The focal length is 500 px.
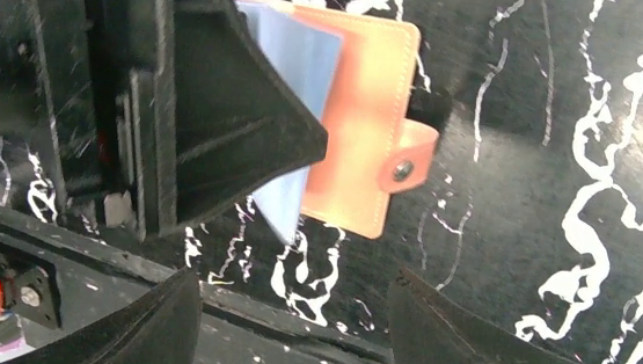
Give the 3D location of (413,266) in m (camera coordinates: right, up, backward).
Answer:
(0.049, -0.045, -0.270)

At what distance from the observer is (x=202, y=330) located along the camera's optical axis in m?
0.36

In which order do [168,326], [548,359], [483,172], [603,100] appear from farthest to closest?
[483,172] → [603,100] → [168,326] → [548,359]

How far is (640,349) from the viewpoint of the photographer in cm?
24.2

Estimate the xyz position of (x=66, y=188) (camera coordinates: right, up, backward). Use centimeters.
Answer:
(-6.5, -0.2, -12.5)

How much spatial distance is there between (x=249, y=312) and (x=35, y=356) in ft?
0.86

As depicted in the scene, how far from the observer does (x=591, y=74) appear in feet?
0.68

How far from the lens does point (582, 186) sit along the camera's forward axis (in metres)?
0.22

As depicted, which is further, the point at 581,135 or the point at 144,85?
the point at 581,135

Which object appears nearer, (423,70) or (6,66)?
(6,66)

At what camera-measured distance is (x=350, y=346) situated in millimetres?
312

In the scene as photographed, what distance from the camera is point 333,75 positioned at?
0.23m

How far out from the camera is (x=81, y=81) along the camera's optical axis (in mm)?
117

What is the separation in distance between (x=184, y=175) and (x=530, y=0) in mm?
150

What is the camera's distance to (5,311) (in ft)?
1.43

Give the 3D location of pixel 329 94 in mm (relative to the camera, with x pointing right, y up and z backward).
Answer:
(3, 40, -238)

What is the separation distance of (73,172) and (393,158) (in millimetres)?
150

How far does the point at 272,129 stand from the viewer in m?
0.17

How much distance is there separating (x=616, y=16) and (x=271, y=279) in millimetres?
221

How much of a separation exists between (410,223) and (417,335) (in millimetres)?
152

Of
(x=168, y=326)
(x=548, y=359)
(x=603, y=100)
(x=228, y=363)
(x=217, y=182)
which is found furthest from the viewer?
(x=228, y=363)

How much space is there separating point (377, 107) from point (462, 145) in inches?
1.71

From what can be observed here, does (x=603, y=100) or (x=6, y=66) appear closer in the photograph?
(x=6, y=66)
